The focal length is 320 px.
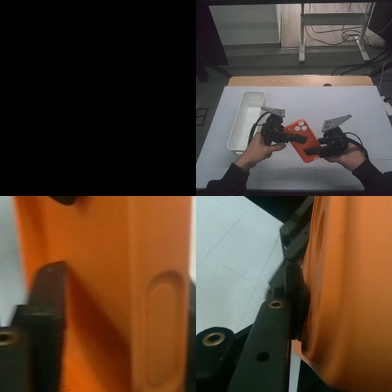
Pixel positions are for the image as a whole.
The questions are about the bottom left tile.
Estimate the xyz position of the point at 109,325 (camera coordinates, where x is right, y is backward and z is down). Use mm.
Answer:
(3, -92, 9)

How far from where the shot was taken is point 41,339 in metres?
0.078

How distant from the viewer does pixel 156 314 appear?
0.068 meters

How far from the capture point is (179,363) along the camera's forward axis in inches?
2.96

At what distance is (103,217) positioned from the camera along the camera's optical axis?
0.254ft

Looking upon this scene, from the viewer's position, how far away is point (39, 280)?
10.1cm

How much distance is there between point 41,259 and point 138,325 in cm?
11.2

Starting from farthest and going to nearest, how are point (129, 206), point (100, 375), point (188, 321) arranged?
1. point (100, 375)
2. point (188, 321)
3. point (129, 206)

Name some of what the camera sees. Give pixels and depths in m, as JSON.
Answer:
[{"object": "case", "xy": [141, 279], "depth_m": 0.063}]

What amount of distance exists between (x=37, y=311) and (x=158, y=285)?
32 mm

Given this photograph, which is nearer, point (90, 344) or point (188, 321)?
point (188, 321)

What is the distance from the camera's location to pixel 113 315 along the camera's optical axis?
0.284ft

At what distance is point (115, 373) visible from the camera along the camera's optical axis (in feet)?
0.321

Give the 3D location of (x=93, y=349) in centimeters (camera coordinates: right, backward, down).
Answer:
(-0.2, -11.8, 2.0)

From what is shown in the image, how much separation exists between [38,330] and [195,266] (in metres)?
0.188

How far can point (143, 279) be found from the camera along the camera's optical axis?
0.063 metres

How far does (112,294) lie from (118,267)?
0.033 ft

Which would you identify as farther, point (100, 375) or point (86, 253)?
point (100, 375)
